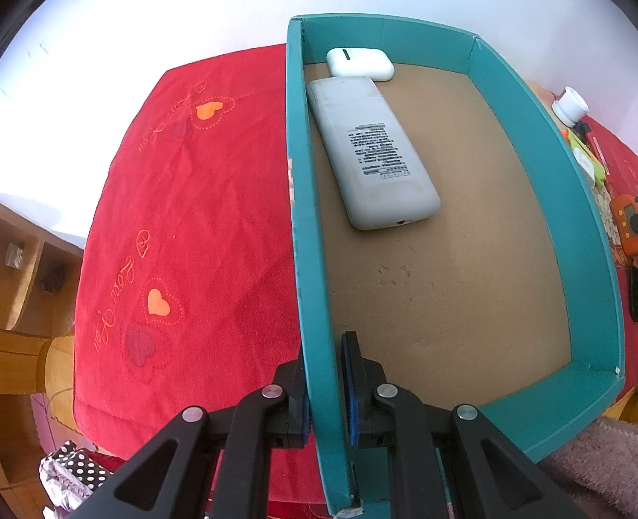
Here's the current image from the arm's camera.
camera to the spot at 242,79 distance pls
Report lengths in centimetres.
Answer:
Approximately 19.9 cm
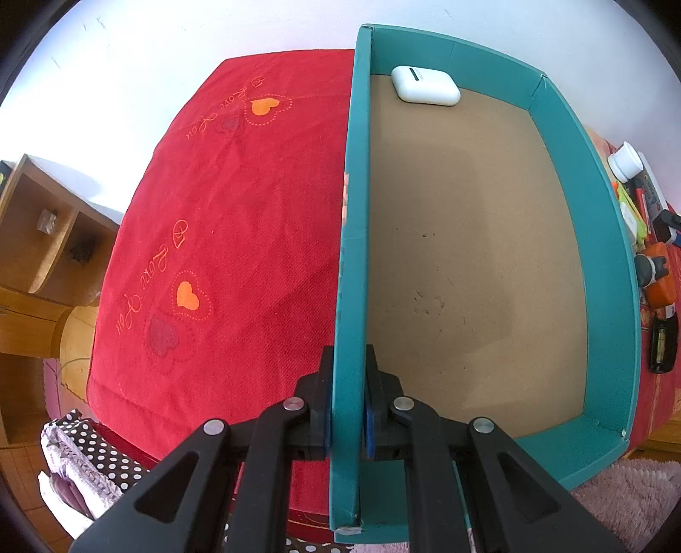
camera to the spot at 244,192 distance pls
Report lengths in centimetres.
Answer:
Approximately 15.4 cm
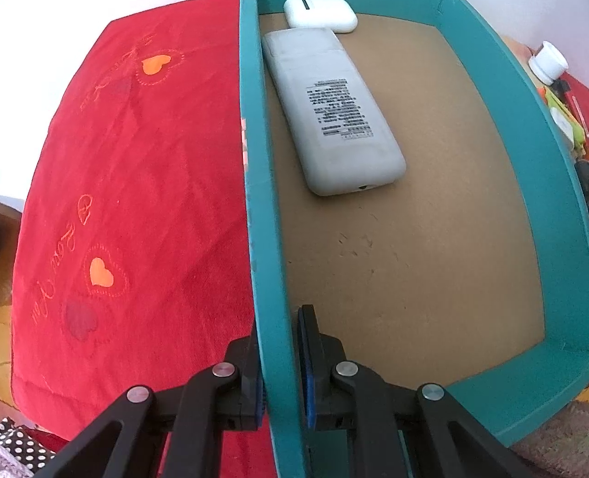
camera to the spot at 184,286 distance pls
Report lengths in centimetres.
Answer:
Approximately 13.4 cm
